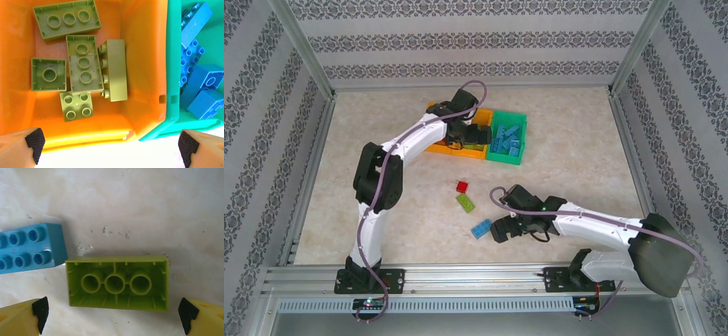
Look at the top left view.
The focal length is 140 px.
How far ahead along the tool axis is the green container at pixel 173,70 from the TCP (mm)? 34 mm ahead.
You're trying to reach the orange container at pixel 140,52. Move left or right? Hmm, right.
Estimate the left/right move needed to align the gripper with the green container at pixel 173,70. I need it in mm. Something like 49 mm to the right.
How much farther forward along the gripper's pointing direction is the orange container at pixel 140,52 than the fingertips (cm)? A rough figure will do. That'd be 6 cm.
